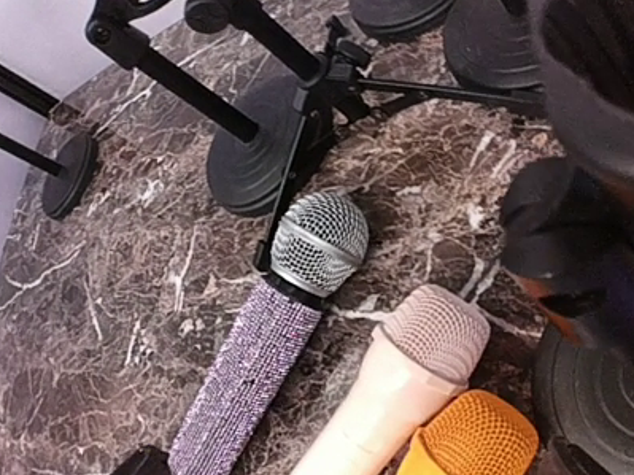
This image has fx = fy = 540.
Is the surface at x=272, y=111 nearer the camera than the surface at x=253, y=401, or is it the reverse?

The nearer one is the surface at x=253, y=401.

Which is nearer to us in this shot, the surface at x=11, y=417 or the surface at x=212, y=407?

That's the surface at x=212, y=407.

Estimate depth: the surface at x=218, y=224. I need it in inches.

It's roughly 16.1 in from the lens.

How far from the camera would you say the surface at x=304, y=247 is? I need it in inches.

It's about 11.1 in away.

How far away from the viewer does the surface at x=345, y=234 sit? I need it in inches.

It's 11.2 in away.

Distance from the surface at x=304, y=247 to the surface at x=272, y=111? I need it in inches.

5.4 in

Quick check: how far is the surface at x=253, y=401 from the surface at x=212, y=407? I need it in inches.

They're about 0.9 in apart.

